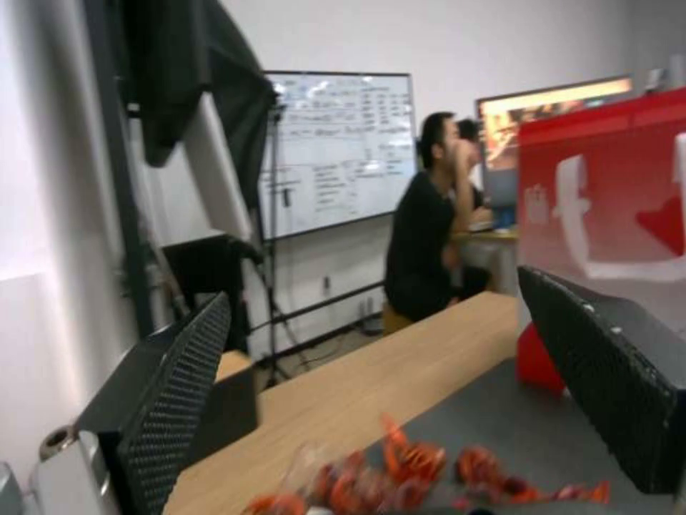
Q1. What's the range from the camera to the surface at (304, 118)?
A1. The camera is 251.7 cm from the surface at (304, 118).

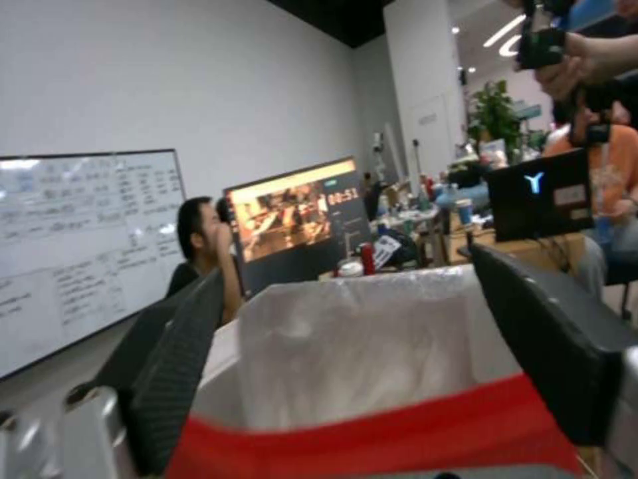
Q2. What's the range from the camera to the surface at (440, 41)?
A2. The camera is 519.2 cm from the surface at (440, 41).

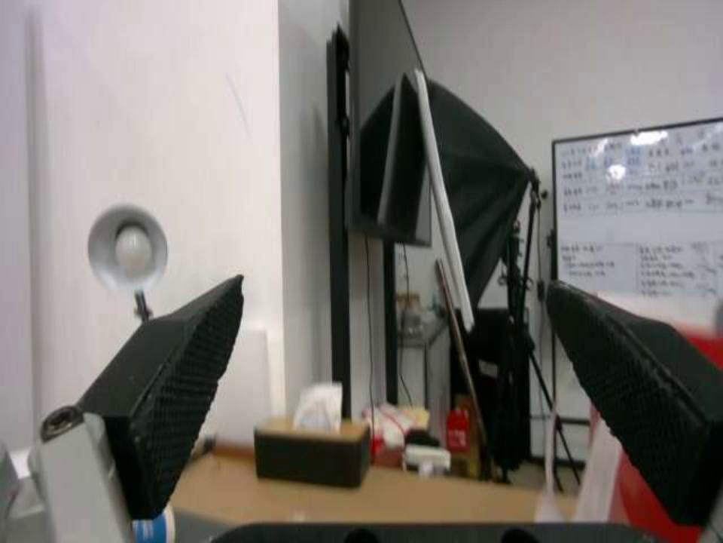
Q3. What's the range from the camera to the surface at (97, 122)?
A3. The camera is 107.0 cm from the surface at (97, 122).

